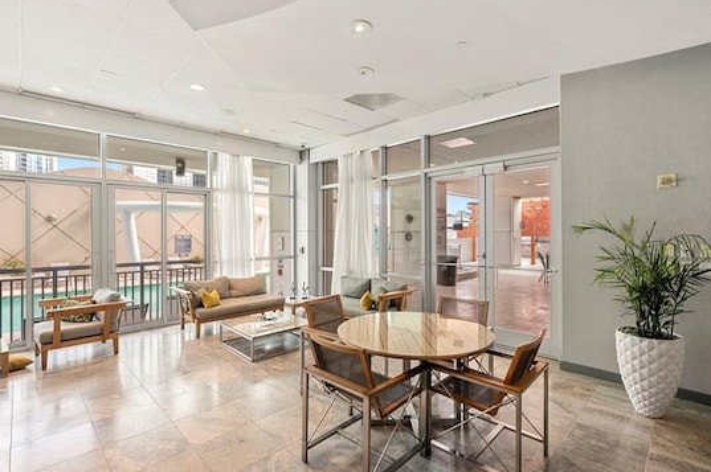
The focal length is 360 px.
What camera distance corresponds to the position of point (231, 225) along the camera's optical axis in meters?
6.65

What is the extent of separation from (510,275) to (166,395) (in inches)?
161

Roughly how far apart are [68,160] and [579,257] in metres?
6.74

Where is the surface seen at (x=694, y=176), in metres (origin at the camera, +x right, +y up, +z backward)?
(3.00, 0.53, -3.10)

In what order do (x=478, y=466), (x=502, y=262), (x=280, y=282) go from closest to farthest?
(x=478, y=466) → (x=502, y=262) → (x=280, y=282)

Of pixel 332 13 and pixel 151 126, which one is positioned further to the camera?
pixel 151 126

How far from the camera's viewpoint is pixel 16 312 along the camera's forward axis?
4.88 meters

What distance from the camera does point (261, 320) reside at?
496 cm

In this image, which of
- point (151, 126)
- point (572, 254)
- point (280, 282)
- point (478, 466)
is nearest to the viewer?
point (478, 466)

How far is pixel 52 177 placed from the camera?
16.4 feet

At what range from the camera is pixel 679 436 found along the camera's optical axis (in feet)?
8.69

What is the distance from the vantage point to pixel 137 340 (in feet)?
16.7

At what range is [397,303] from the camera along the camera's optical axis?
5.16m

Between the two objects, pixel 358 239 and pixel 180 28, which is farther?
pixel 358 239

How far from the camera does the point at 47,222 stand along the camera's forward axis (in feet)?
16.6

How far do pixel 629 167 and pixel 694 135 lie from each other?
516 mm

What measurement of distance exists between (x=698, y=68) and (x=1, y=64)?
6835mm

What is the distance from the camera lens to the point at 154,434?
9.09 feet

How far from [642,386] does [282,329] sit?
12.0ft

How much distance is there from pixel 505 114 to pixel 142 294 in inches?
239

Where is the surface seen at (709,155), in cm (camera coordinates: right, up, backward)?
(307, 70, -303)

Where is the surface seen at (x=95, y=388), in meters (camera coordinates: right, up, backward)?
(-2.52, -1.47, -3.57)

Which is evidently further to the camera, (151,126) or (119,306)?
(151,126)
